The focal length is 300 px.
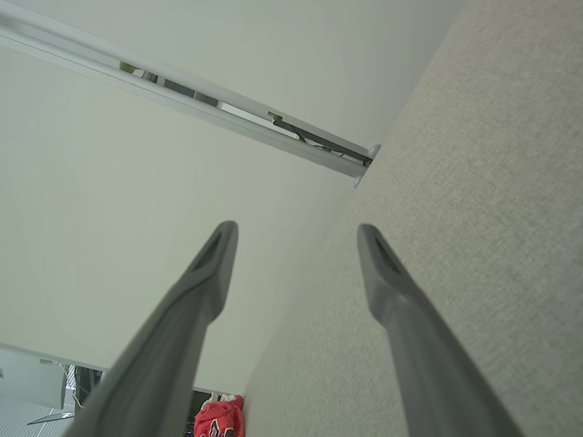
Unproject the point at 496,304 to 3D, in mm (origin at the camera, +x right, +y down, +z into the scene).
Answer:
(110, 46, 157)

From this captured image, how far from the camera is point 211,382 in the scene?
1.159 metres

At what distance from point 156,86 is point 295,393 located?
0.647m

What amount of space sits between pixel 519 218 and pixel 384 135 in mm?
588

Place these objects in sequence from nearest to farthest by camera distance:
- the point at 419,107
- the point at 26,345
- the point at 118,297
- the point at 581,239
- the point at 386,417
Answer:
the point at 581,239 < the point at 386,417 < the point at 419,107 < the point at 118,297 < the point at 26,345

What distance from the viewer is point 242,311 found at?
975 millimetres

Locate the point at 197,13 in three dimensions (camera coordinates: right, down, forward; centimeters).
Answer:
(-18.3, -40.0, 57.9)

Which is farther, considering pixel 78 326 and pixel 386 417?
pixel 78 326

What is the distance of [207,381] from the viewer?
1146 mm

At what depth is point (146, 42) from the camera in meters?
0.605

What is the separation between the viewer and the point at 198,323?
0.249 ft

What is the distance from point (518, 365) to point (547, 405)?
1.9 cm

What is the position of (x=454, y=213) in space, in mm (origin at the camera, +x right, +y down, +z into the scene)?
(113, -3, 204)

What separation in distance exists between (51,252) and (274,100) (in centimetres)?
75.9

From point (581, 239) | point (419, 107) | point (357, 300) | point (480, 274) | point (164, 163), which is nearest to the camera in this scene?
point (581, 239)

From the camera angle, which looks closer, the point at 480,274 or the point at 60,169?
the point at 480,274

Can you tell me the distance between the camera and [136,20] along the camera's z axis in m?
0.585

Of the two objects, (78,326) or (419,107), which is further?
(78,326)

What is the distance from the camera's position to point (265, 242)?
2.765 feet

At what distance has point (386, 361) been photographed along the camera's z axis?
0.223 metres

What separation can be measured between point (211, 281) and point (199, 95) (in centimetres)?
67.4

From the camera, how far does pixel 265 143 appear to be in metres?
0.706

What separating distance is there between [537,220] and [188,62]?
671mm
